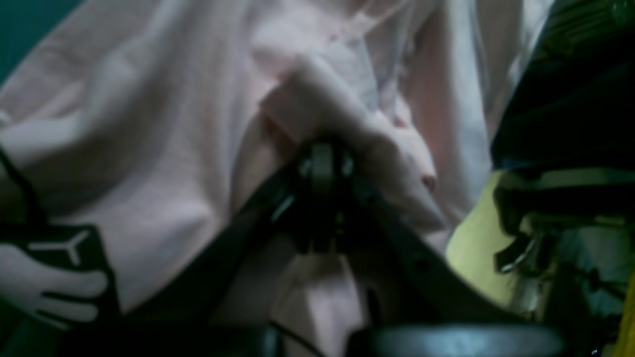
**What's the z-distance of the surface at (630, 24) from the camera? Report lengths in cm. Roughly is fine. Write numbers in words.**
fifty centimetres

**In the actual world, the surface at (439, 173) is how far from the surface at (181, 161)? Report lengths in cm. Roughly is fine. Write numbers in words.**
fifteen centimetres

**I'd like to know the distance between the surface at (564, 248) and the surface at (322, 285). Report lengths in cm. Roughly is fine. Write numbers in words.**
two hundred thirty centimetres

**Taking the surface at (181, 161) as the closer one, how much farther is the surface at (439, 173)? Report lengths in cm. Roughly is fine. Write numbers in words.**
six centimetres

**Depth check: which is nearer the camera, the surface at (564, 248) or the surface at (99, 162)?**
the surface at (99, 162)

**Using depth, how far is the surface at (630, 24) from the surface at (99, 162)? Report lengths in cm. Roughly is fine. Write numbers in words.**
eighty-four centimetres

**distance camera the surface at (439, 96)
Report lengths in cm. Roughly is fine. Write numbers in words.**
seventeen centimetres

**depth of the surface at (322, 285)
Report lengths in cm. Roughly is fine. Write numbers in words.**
thirteen centimetres

